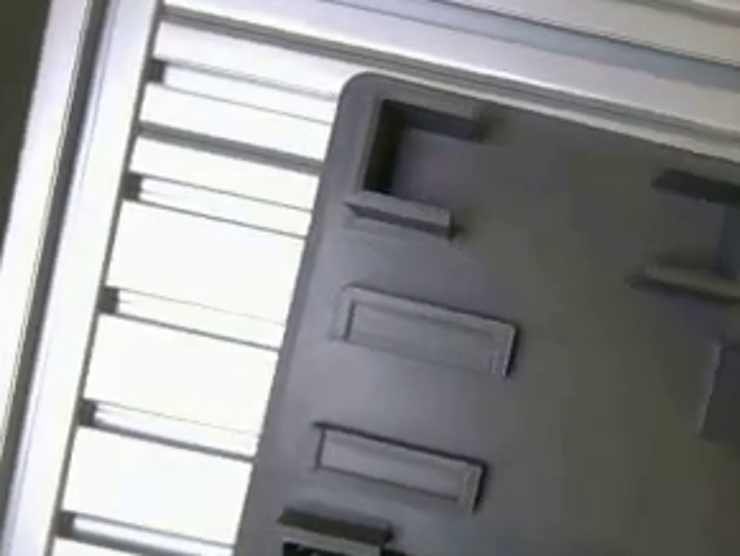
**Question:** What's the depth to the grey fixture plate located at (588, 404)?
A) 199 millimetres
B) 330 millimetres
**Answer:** B)

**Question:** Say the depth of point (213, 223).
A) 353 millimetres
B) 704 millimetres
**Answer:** A)

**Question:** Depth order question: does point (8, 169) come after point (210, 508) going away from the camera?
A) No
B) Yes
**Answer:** B)

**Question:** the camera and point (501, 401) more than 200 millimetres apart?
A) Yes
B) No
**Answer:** A)

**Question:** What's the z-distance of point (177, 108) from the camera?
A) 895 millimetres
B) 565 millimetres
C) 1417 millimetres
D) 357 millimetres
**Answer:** D)

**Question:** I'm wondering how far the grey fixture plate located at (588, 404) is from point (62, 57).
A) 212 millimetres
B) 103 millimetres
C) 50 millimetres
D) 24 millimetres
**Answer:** A)

